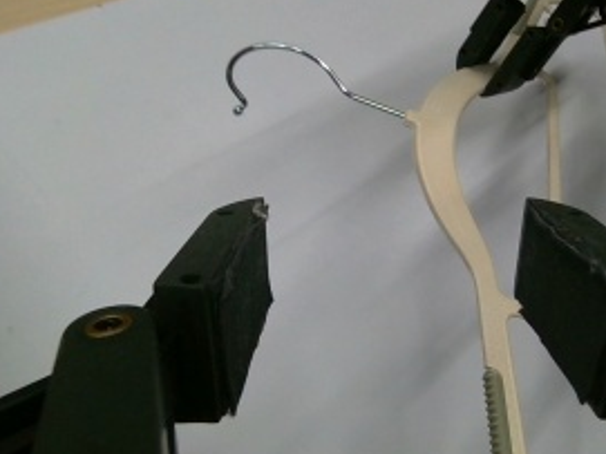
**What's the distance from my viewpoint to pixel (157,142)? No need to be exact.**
30 cm

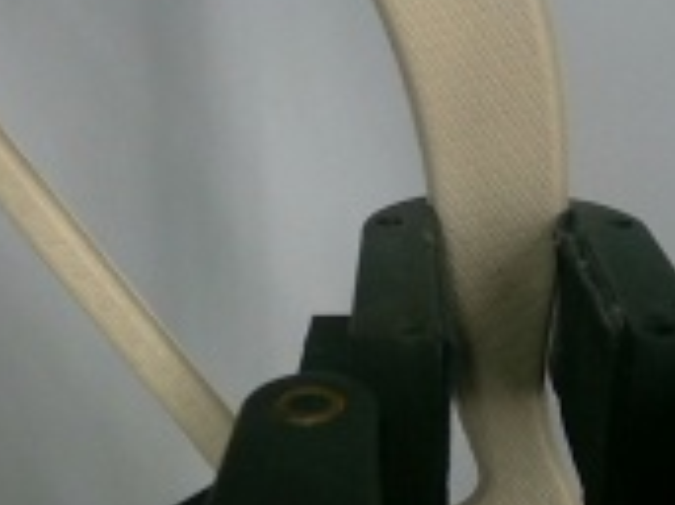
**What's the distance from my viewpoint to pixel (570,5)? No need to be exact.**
18 cm

